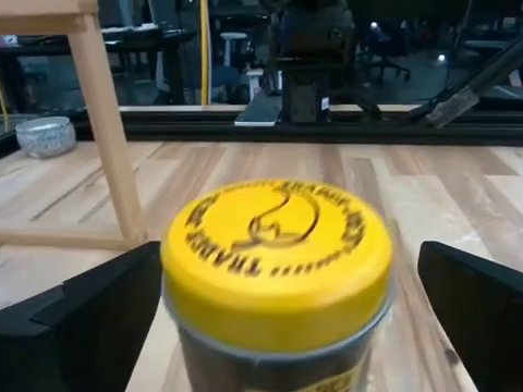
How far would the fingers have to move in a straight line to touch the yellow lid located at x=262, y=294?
5.1 cm away.

